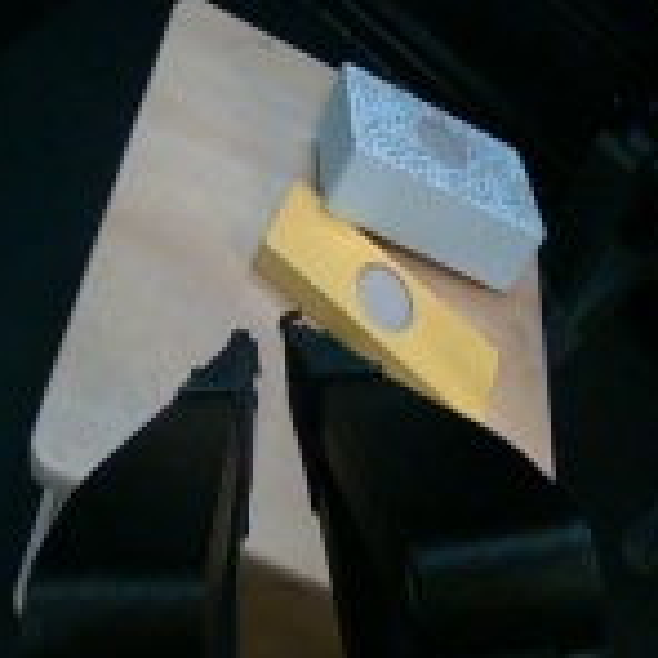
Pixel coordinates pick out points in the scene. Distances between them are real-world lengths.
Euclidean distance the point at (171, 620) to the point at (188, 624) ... 0.2 cm
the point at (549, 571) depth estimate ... 7.6 cm
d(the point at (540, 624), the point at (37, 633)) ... 5.1 cm
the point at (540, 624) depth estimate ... 7.6 cm
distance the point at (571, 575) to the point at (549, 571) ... 0.2 cm
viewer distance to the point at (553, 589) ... 7.6 cm
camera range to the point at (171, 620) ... 7.1 cm
